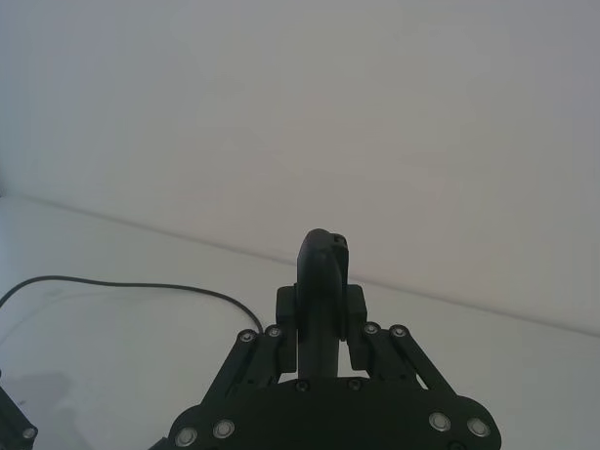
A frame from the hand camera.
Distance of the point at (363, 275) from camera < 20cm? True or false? false
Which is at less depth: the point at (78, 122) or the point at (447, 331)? the point at (447, 331)
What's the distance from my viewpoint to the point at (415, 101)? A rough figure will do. 39cm
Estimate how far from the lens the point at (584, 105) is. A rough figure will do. 33cm
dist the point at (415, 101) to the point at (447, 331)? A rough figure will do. 24cm
